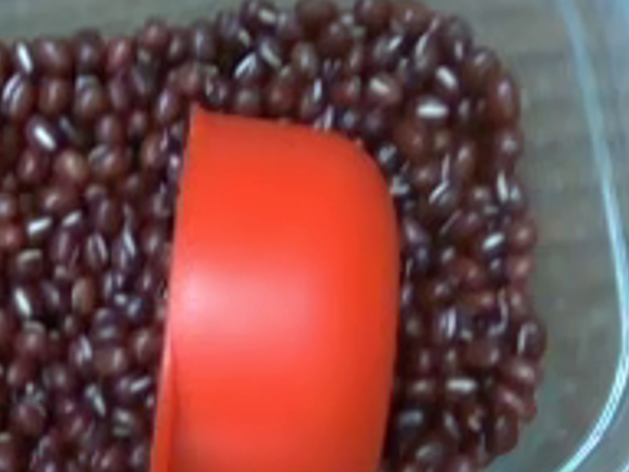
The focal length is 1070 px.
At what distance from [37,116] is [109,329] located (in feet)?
0.13

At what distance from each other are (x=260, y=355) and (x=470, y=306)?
0.07 metres

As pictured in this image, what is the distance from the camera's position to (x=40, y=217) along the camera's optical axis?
7.23 inches

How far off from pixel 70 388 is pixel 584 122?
0.09 meters

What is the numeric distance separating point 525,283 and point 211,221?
3.00 inches

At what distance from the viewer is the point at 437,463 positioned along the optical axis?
17.9 cm

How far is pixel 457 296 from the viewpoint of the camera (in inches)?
7.42

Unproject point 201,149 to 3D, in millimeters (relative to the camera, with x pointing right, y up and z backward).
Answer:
(-14, 11, -135)

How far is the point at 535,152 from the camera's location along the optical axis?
18.5cm

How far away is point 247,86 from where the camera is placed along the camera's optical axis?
0.639 feet

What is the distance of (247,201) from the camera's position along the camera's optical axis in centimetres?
13.0

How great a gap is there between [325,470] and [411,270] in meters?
0.07

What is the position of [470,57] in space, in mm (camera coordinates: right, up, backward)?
(26, 30, -190)

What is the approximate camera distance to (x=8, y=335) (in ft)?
0.58

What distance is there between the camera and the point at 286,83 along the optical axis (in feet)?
0.64

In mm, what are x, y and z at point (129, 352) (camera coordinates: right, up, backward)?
(-31, -20, -177)

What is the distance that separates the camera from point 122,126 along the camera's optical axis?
0.19 meters

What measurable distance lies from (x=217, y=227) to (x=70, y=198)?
66 mm
